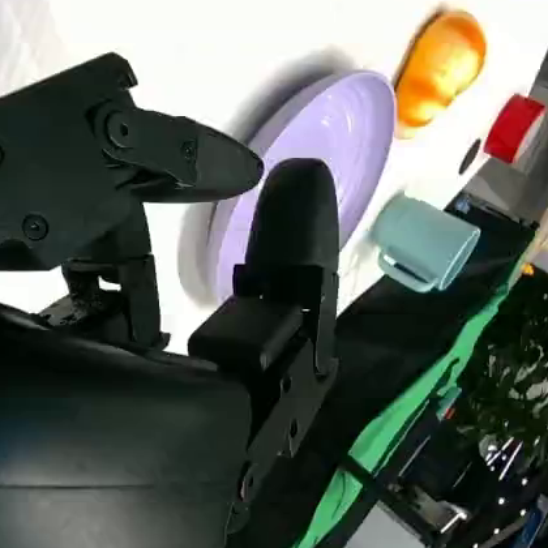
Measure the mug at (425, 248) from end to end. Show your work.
True span ≈ 10.9 cm
Edge pixels: (374, 223), (462, 267)
Apparent span = √((462 − 374)² + (267 − 223)²) = 98 px
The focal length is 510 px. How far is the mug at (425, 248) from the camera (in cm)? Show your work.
Depth = focal length × true span ÷ apparent span = 510 × 10.9 ÷ 98 = 56.7 cm
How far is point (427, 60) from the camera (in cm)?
39.1
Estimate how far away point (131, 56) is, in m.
0.203
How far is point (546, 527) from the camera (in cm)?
417.4
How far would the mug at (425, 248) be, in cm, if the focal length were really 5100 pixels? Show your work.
Depth = focal length × true span ÷ apparent span = 5100 × 10.9 ÷ 98 = 567.2 cm
